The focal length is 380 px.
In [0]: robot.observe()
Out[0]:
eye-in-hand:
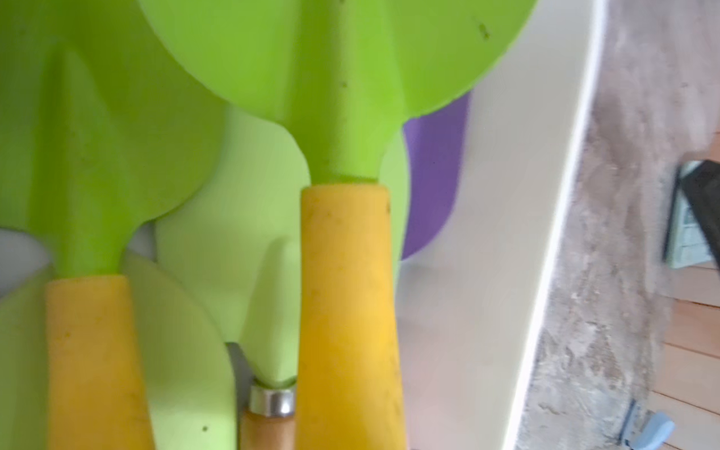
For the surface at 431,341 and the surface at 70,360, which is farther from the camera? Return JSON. {"result": "surface at 431,341"}
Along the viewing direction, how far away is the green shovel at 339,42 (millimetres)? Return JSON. {"result_mm": 77}
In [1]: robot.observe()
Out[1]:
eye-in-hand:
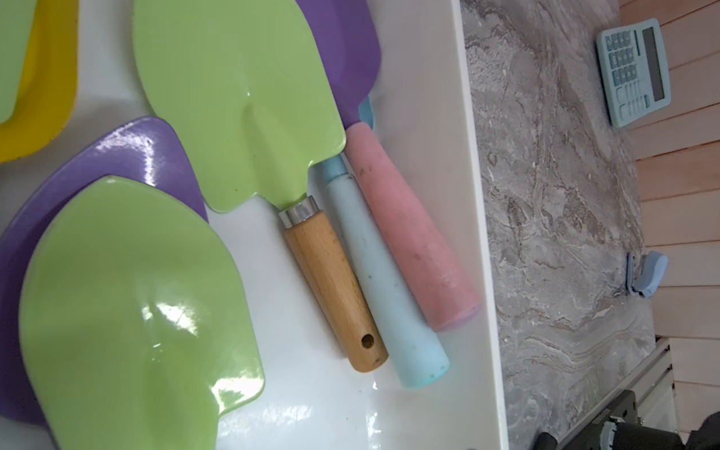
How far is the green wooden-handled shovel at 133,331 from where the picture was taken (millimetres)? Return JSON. {"result_mm": 127}
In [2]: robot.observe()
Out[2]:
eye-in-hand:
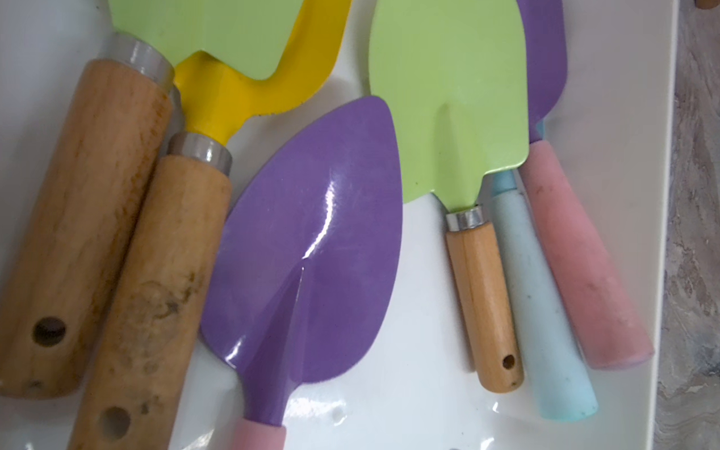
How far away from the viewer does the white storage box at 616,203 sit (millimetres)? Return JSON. {"result_mm": 183}
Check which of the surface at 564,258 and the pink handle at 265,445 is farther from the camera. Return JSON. {"result": "surface at 564,258"}
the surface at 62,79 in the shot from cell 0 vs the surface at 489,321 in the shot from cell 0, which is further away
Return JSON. {"result": "surface at 489,321 in the shot from cell 0"}
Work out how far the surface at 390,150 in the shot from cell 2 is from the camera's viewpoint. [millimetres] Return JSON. {"result_mm": 146}
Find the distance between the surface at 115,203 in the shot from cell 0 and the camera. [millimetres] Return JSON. {"result_mm": 96}
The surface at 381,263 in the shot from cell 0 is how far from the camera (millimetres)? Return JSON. {"result_mm": 76}
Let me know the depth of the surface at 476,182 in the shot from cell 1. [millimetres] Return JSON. {"result_mm": 179}
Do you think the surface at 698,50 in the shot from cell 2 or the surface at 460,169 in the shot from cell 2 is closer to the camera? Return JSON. {"result": "surface at 460,169 in the shot from cell 2"}
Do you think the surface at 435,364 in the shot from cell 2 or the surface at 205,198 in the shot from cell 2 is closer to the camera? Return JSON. {"result": "surface at 205,198 in the shot from cell 2"}
